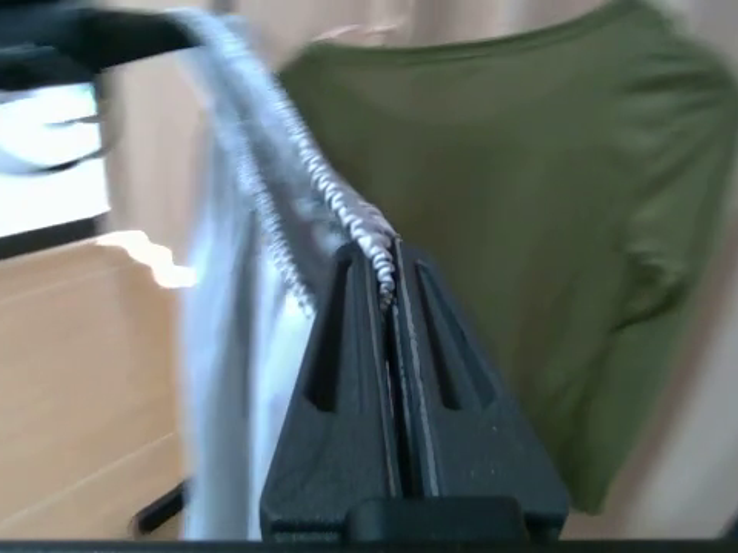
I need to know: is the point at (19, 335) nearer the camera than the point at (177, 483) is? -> No.
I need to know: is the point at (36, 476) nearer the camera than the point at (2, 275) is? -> Yes.
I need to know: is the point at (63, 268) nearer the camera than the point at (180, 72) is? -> No.
